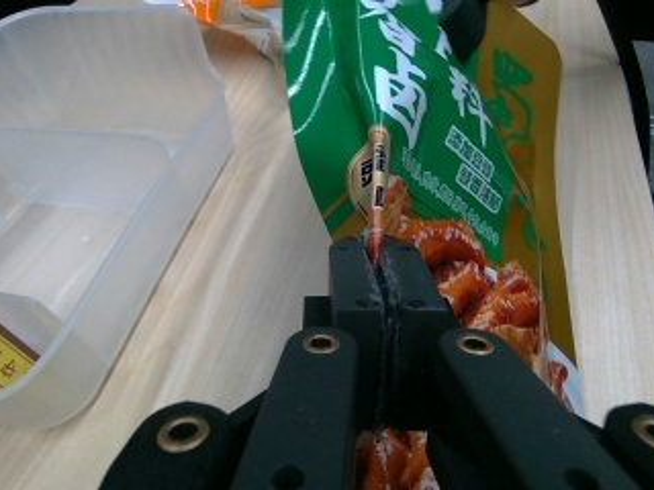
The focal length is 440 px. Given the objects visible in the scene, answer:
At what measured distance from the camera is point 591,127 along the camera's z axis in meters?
0.29

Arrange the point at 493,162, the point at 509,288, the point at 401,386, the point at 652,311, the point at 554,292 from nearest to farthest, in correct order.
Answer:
the point at 401,386
the point at 509,288
the point at 493,162
the point at 554,292
the point at 652,311

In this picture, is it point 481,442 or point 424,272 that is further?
point 424,272

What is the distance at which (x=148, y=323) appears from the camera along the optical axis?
0.757 feet

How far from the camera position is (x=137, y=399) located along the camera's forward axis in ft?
0.67

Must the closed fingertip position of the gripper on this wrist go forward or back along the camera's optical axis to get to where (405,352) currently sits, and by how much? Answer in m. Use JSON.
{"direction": "back", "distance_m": 0.035}

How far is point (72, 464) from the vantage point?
18.9 cm

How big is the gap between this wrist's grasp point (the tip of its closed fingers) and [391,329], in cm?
3.3

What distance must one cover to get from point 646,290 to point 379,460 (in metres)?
0.20

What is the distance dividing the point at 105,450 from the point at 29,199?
19.3 cm

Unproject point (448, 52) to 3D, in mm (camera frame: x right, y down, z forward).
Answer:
(39, -63, 142)

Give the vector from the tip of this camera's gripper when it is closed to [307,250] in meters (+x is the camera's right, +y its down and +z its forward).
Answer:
(-0.022, -0.004, 0.139)

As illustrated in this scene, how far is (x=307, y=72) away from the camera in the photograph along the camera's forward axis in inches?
4.83

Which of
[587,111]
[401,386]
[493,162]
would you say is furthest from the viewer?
[587,111]

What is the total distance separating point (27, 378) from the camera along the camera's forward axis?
0.16m

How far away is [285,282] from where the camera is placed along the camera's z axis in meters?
0.24

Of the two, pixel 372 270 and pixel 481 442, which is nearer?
pixel 481 442

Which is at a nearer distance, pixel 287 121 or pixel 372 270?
pixel 372 270

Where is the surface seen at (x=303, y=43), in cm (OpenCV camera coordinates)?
(-0.7, -5.6, 12.3)

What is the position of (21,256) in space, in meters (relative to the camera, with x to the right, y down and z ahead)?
(-0.188, 0.007, 0.271)

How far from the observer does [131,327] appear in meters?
0.23

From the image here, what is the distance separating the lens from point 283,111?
0.34 m

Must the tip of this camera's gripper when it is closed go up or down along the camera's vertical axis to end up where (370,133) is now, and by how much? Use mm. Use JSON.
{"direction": "up", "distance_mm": 35}

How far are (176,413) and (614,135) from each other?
0.32 m

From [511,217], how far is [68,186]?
0.26 meters

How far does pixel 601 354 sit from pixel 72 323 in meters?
0.23

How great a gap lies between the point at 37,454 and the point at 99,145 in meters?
0.16
